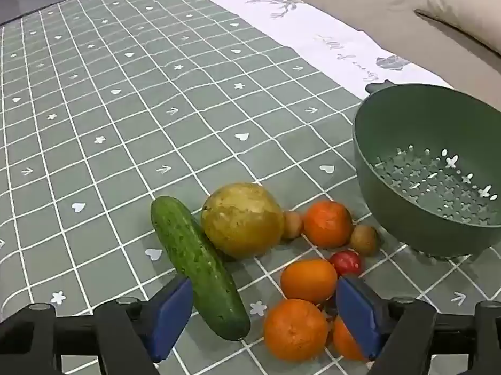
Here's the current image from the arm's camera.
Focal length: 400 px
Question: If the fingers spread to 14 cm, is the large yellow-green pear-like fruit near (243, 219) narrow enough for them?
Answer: Yes

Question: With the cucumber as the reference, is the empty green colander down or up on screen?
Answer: Up

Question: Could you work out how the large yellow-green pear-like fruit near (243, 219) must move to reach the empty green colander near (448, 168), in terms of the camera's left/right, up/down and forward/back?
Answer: Right 22.7 cm, up 4.6 cm, forward 11.8 cm

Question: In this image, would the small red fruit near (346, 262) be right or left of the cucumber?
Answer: Right

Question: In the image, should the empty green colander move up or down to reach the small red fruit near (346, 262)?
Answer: Down

